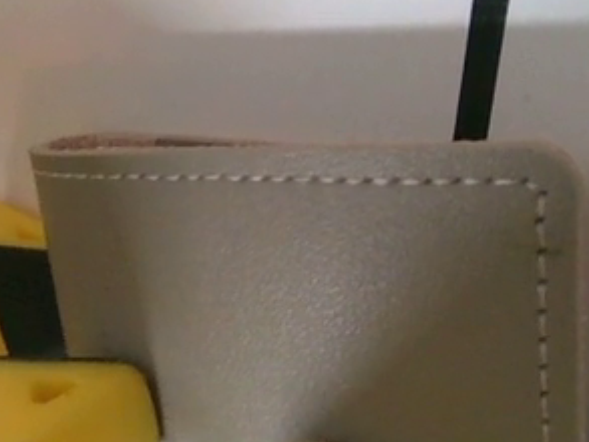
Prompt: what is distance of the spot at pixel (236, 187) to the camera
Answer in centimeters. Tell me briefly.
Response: 9.0 cm from the camera.

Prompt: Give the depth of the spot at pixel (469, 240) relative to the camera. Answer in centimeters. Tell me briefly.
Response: Looks like 7.7 cm.

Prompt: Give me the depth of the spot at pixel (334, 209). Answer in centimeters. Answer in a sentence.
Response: It's roughly 8.4 cm from the lens.

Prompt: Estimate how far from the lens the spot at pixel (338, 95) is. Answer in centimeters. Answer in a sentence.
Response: The spot at pixel (338, 95) sits about 9.9 cm away.

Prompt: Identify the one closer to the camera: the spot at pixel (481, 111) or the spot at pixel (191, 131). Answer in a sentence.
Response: The nearer one is the spot at pixel (481, 111).

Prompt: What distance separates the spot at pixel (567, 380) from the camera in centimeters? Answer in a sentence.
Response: That's 7.7 cm.

